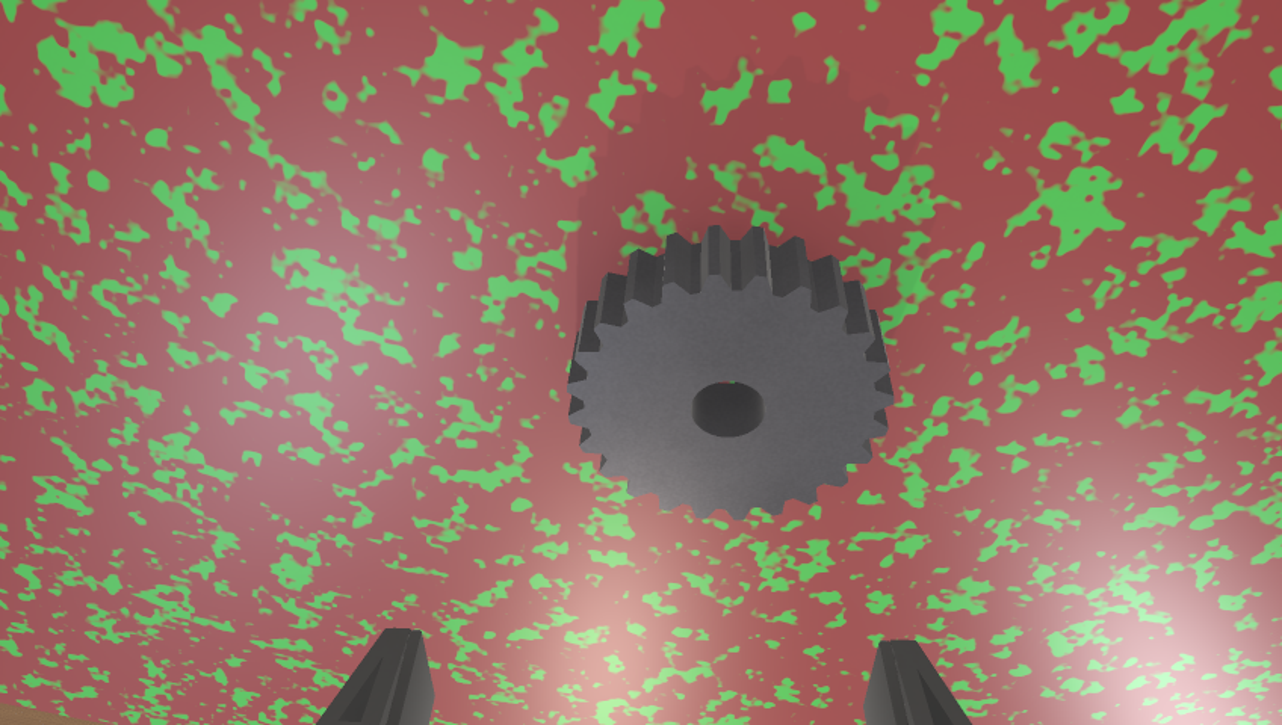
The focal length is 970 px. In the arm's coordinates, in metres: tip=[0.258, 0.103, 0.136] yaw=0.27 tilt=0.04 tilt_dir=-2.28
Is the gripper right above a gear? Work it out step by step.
Gear: pixel (730, 336)
Where the gripper would land: (666, 381)
Offset right in the image ≈ 0.011 m
Offset up in the image ≈ 0.011 m
Image right, in the arm's axes = (cos(yaw), sin(yaw)) = (cos(0.27), sin(0.27)) = (0.964, 0.267)
Image up, in the arm's axes = (-sin(yaw), cos(yaw)) = (-0.267, 0.964)
Move = offset right * image right + offset up * image up = 0.011 * (0.964, 0.267) + 0.011 * (-0.267, 0.964) = (0.008, 0.014) m
Goal = tip + move = (0.258, 0.103) + (0.008, 0.014) = (0.266, 0.117) m
Distance to move = sqrt(0.008^2 + 0.014^2) = 0.016 m
Lined up (within 0.02 m)? 0.016 < 0.02, so yes
